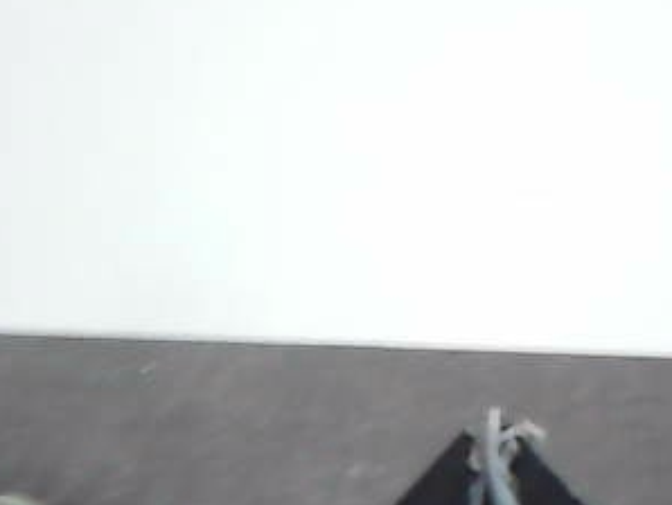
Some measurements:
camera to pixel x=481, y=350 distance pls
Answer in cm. 90.9 cm
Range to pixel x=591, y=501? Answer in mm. 698 mm
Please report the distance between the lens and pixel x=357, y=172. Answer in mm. 852 mm
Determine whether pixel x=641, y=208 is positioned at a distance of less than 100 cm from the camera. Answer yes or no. yes
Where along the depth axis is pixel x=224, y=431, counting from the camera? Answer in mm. 805 mm
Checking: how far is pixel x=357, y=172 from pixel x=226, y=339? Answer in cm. 20.7 cm
